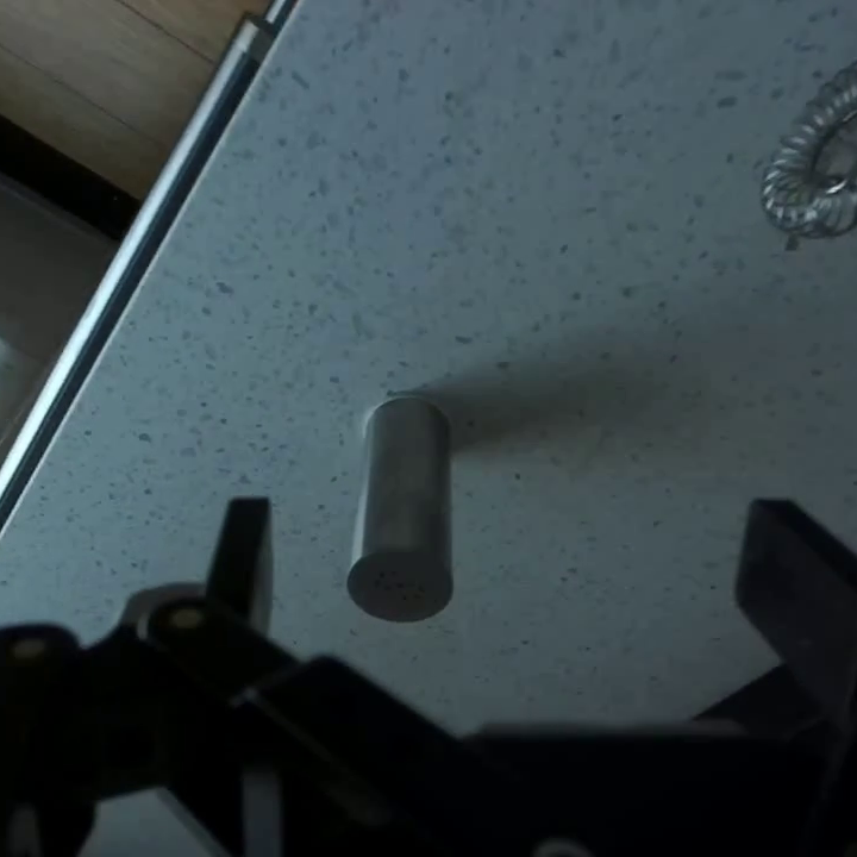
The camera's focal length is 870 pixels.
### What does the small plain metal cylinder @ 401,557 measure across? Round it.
Approx. 3 centimeters.

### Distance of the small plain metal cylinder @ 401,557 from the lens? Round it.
Approx. 26 centimeters.

